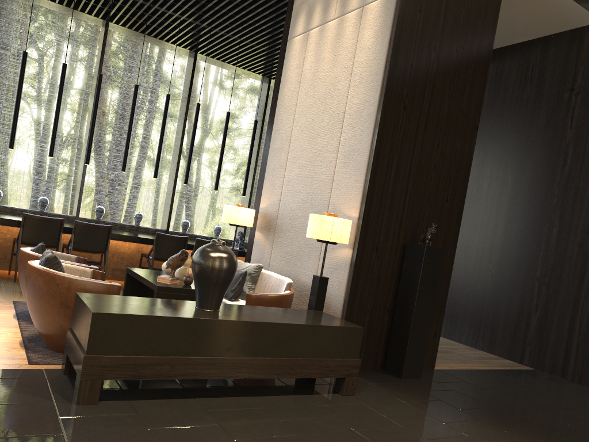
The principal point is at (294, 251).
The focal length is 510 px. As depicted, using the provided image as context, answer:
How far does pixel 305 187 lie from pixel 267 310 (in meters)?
1.92

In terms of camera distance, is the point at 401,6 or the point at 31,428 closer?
the point at 31,428

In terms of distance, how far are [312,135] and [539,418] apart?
133 inches

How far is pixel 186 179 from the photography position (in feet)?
25.8

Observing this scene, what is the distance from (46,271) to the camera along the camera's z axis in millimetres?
3501

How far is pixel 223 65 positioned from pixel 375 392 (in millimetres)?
7140

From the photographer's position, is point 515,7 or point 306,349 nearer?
point 306,349

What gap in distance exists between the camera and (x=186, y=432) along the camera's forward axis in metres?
2.67

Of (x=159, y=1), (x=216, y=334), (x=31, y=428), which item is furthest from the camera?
(x=159, y=1)

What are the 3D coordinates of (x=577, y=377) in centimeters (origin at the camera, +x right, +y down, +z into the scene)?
(317, 141, 572)

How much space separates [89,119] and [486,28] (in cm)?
613

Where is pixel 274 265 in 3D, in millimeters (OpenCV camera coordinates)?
(-229, 155, 5708)

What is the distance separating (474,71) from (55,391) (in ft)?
14.8

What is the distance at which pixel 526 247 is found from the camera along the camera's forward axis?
6433mm

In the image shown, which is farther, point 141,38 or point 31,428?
point 141,38

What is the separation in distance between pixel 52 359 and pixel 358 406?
2128mm

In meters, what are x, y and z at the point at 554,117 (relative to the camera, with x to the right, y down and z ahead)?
(3.23, -1.66, 6.34)

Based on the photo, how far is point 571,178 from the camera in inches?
238

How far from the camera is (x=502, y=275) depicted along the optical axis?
263 inches

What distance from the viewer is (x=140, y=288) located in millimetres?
5061

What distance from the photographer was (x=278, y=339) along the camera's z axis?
342cm

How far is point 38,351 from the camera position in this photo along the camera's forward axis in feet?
11.8

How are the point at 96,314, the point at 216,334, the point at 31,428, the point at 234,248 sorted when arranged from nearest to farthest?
1. the point at 31,428
2. the point at 96,314
3. the point at 216,334
4. the point at 234,248
